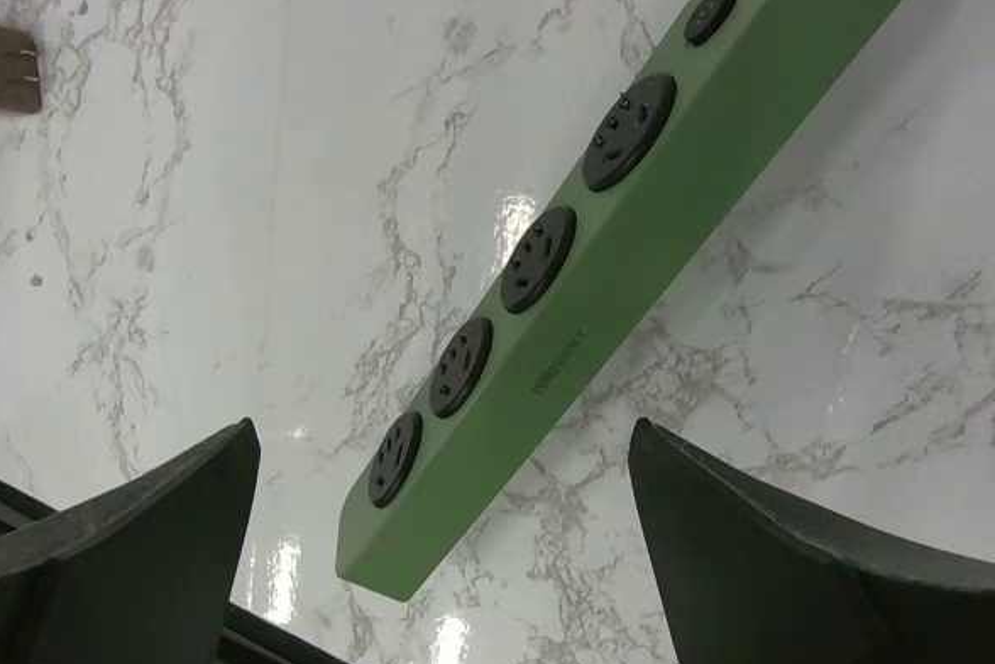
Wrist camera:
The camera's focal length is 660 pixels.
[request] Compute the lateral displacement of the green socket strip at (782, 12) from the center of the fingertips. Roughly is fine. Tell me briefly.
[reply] Best guess: 8 cm to the right.
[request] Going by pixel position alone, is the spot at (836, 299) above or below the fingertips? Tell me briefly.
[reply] The spot at (836, 299) appears above the fingertips in the image.
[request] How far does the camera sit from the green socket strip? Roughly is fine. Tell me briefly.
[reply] I'd estimate 15 cm.
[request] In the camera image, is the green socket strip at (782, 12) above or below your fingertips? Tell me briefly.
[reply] In the camera image, the green socket strip at (782, 12) is above the fingertips.
